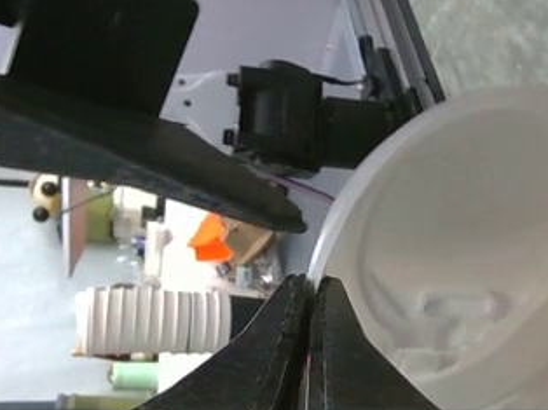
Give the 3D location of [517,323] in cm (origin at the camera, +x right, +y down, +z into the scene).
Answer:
(5.8, 2.8, 15.8)

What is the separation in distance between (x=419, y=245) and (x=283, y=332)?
0.048 meters

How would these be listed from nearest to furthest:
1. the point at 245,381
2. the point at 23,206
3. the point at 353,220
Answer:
the point at 245,381
the point at 353,220
the point at 23,206

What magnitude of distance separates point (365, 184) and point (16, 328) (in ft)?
10.261

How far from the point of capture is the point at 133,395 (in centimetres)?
261.5

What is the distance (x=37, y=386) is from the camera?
2.861m

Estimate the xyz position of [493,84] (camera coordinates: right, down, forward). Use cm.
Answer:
(14.3, -7.9, 43.7)

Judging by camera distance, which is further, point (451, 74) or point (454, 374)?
point (451, 74)

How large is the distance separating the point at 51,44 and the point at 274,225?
83mm

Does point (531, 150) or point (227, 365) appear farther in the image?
point (531, 150)

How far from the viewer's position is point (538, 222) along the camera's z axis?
0.483 ft

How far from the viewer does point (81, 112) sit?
181 mm

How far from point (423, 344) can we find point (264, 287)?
89.3 centimetres

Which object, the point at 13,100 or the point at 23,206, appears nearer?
the point at 13,100

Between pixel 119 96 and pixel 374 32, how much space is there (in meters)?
0.531

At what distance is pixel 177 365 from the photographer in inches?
103.21

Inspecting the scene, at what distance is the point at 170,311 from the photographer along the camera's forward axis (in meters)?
0.892

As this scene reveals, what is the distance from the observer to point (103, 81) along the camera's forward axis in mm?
209

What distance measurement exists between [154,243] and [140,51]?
9.467ft

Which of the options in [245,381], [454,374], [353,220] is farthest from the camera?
[454,374]

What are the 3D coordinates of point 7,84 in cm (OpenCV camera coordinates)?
(-6.6, -3.0, 17.7)

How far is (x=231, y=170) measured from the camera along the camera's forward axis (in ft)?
0.598

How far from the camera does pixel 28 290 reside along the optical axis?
3.133 meters
